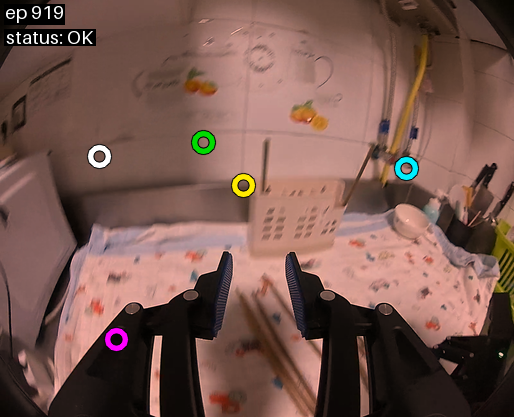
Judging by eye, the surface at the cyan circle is 576 millimeters from the camera.
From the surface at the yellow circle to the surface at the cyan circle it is 604 millimeters.
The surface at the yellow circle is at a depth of 422 millimeters.
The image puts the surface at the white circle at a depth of 320 millimeters.
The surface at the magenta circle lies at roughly 47 millimeters from the camera.
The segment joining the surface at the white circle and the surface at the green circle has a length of 248 millimeters.
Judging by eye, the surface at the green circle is 382 millimeters from the camera.
